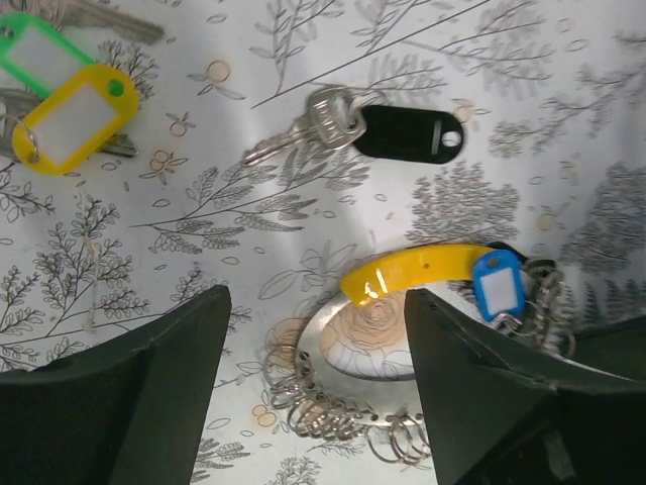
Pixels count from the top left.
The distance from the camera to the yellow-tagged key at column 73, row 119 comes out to 14.2 cm.
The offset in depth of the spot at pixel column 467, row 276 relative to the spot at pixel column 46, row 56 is 5.3 cm.
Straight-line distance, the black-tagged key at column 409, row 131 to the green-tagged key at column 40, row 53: 14.0 cm.
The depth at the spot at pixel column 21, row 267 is 15.5 cm.
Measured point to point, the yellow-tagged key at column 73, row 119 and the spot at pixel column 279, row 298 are 10.6 cm apart.
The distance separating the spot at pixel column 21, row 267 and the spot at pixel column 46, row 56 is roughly 8.1 cm.
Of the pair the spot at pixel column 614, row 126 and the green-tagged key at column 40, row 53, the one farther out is the spot at pixel column 614, row 126.
